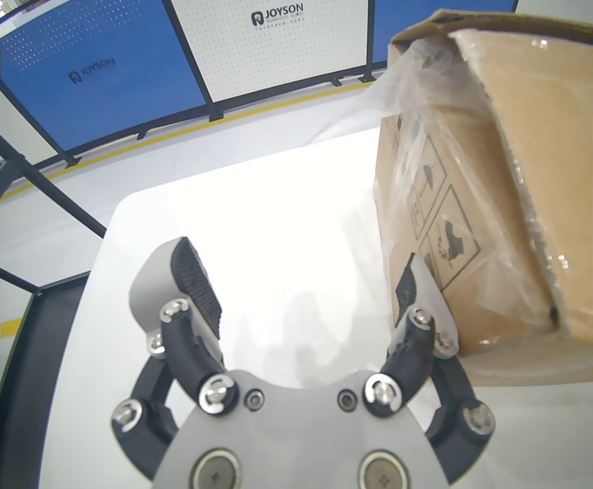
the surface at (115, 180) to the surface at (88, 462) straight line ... 7 ft.
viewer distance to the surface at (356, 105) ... 5 ft.
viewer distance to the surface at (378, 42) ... 6 ft.
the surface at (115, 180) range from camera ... 5 ft.
